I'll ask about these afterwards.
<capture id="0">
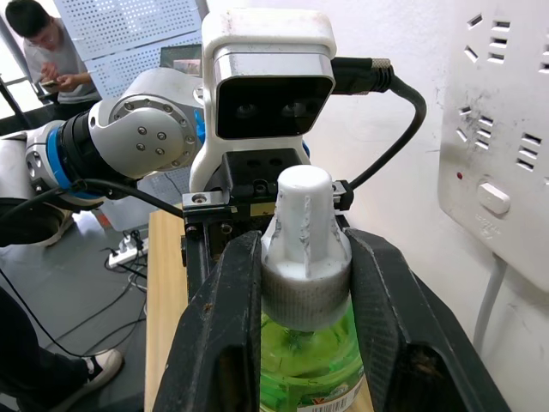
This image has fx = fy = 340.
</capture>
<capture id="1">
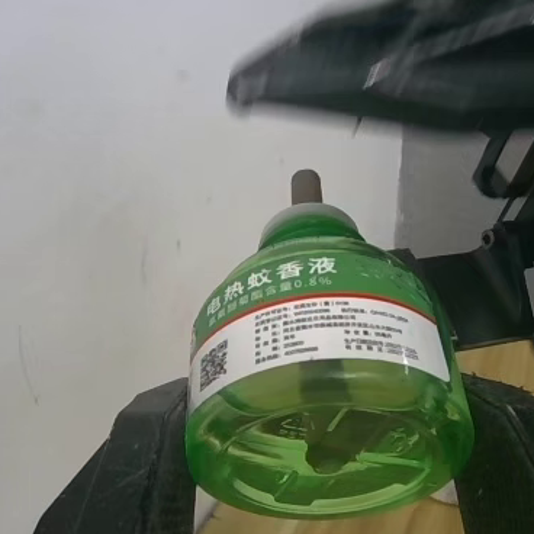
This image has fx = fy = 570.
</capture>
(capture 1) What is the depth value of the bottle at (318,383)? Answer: Approximately 0.067 m
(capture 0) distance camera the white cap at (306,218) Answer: Approximately 0.081 m
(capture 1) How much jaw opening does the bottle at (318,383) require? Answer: Approximately 0.043 m
